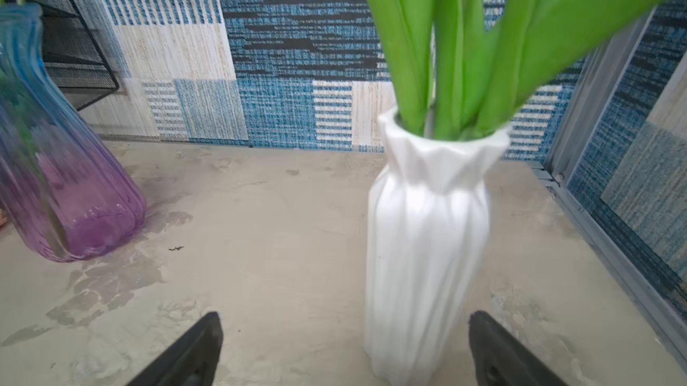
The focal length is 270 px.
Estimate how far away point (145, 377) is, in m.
0.066
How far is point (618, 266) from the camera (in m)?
0.285
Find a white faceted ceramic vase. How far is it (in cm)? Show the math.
Pixel: (426, 252)
Edge pixels: (367, 245), (481, 260)
Size in the image = sqrt((481 - 367)^2 + (260 - 245)^2) = 115 px
True size: about 5.1 cm
Depth = focal length * true size / size in the image = 270 * 5.1 / 115 = 12.0 cm
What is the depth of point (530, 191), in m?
0.383
